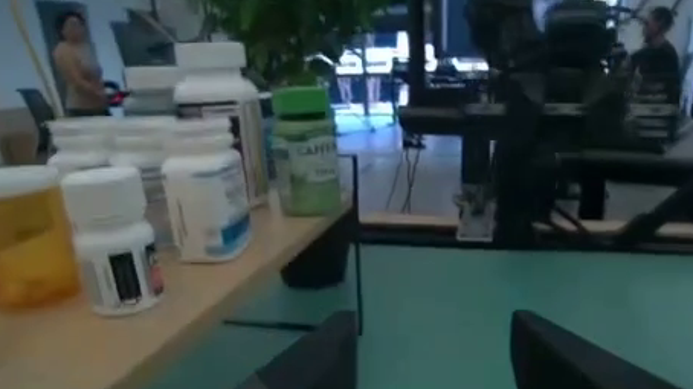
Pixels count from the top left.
Operator: If the camera pans steadily, which direction, left or right, keeps the white cap at 103,191 in view the longest?
A) right B) left
Robot: B) left
Operator: If the image gets a direction arrow showing which way the gripper must move to reach the white cap at 103,191, does it point right or left?
A) left B) right
Robot: A) left
